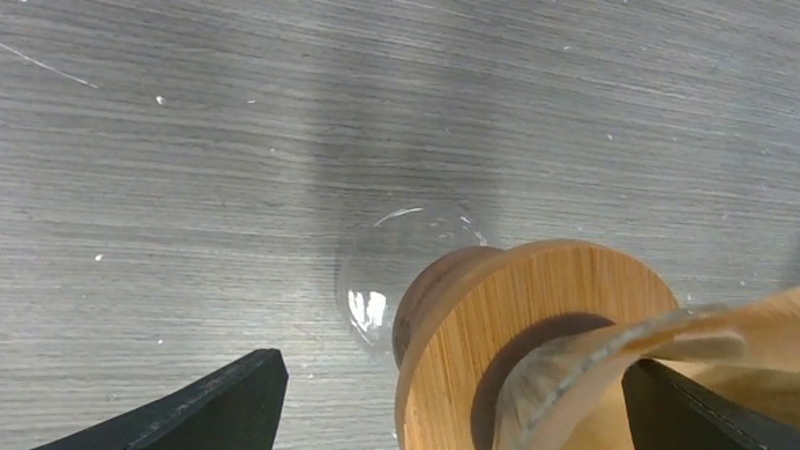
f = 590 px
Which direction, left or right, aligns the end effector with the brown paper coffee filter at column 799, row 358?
Hmm, right.
